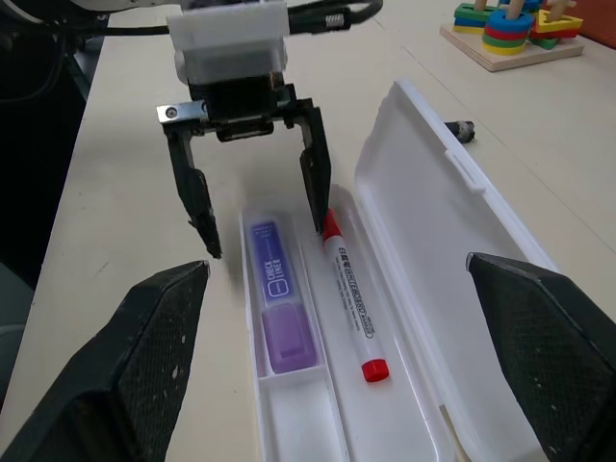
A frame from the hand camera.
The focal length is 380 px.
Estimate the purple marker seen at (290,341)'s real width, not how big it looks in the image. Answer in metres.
About 0.023 metres, judging by the image.
